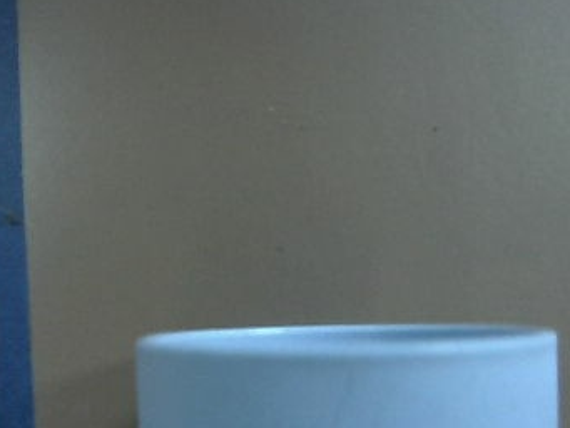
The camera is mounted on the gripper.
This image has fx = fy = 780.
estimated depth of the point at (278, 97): 194 millimetres
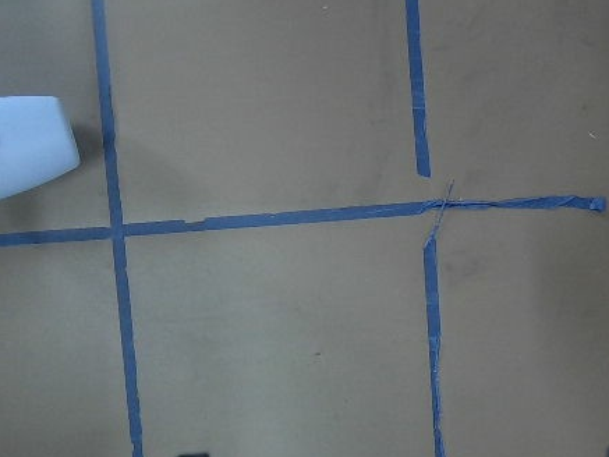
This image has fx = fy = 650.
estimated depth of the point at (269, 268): 509 millimetres
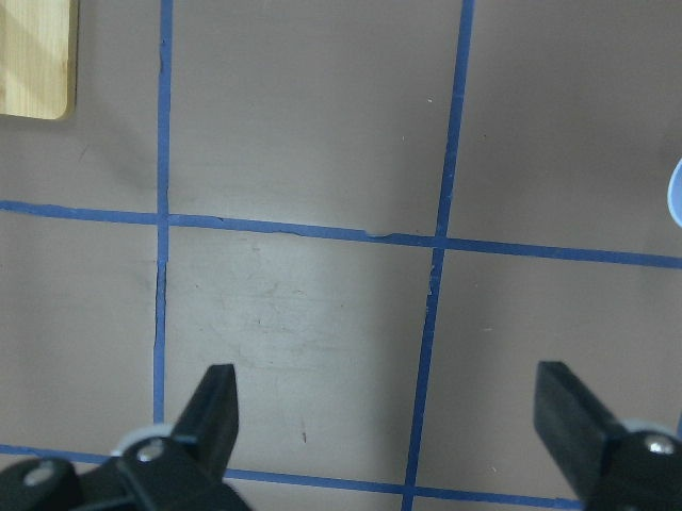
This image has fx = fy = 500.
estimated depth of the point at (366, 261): 429 millimetres
